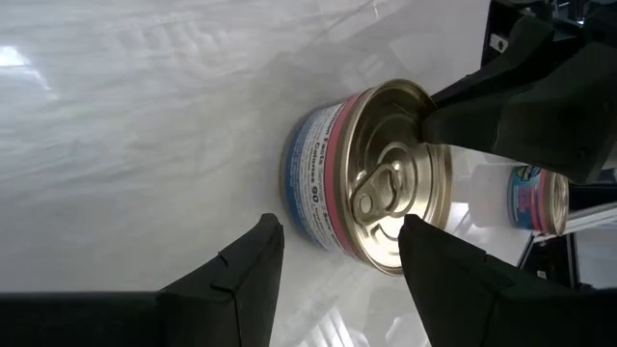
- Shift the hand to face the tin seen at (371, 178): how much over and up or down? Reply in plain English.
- Shift 14 mm right and 11 mm up.
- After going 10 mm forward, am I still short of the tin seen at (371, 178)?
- yes
